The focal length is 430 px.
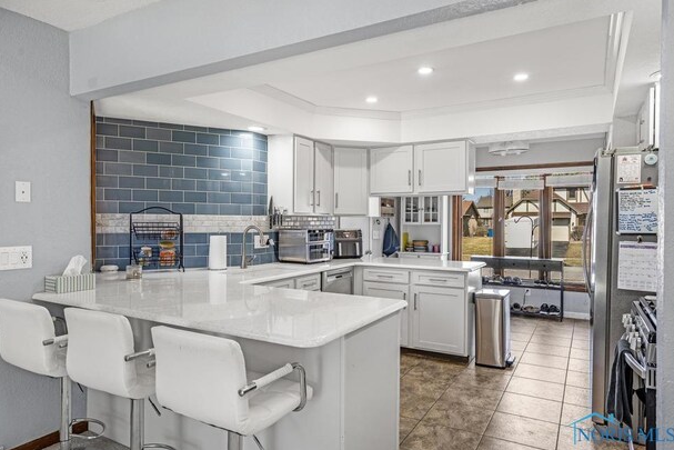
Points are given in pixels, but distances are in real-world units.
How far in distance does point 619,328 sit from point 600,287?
10.2 inches

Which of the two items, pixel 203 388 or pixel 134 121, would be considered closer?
pixel 203 388

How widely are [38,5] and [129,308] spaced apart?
169cm

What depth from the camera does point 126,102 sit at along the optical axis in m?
3.03

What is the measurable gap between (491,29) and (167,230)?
2943 mm

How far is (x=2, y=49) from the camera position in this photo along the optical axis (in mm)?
2354

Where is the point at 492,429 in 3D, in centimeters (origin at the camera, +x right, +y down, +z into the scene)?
(99, 131, 275)

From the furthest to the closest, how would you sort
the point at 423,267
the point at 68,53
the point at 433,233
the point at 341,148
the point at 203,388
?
the point at 433,233
the point at 341,148
the point at 423,267
the point at 68,53
the point at 203,388

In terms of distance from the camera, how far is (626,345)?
2.23 m

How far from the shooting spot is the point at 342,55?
211 cm

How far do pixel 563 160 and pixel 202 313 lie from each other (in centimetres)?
550

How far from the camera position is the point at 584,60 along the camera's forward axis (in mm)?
3236

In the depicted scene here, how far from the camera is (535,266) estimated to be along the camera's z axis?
6062mm

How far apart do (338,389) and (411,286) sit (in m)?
2.57

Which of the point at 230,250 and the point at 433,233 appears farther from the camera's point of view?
the point at 433,233

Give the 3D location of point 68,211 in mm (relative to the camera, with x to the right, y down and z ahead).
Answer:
(-1665, -82, 2662)

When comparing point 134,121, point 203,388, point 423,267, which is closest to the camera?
point 203,388

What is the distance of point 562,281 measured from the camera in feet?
19.1

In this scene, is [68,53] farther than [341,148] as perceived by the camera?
No

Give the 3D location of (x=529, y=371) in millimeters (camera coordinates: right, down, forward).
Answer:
(1714, 1309, 3840)

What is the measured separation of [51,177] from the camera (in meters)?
2.58

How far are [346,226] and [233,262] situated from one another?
66.1 inches

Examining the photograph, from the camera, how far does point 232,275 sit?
140 inches
